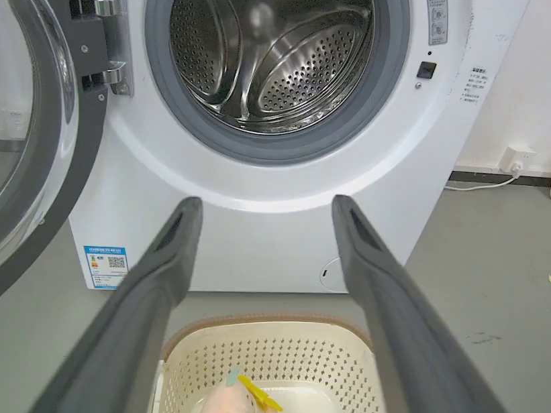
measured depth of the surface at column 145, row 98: 42.7 cm
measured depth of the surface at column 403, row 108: 46.9 cm
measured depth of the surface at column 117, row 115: 43.3 cm
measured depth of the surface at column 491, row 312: 73.5 cm
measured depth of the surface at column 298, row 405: 52.3 cm
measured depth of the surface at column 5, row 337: 54.8 cm
